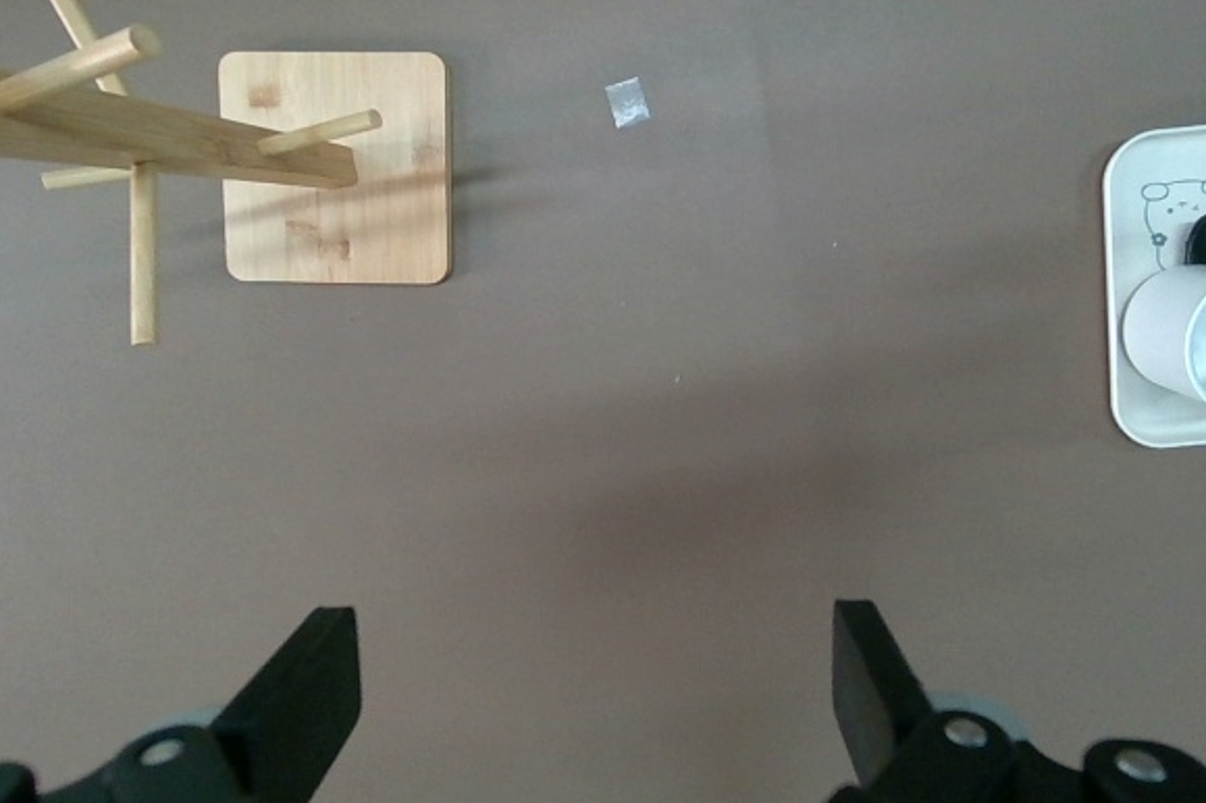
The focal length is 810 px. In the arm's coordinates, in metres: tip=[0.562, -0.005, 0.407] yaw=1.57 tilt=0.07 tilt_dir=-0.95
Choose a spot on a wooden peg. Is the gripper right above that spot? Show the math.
Wooden peg: at (129, 46)
Spot straight below the gripper: (669, 330)
Gap right in the image ≈ -0.146 m
Gap up in the image ≈ 0.134 m
Image right, in the arm's axes = (cos(yaw), sin(yaw)) = (cos(1.57), sin(1.57)) = (0.001, 1.000)
Image up, in the arm's axes = (-sin(yaw), cos(yaw)) = (-1.000, 0.001)
Move = gap right · image right + gap up · image up = -0.146 · (0.001, 1.000) + 0.134 · (-1.000, 0.001) = (-0.134, -0.146) m
Goal = tip + move = (0.562, -0.005) + (-0.134, -0.146) = (0.428, -0.151) m
Length of the move = √((-0.134)² + (-0.146)²) = 0.198 m
Lined up (within 0.02 m)? 0.198 ≥ 0.02, so no
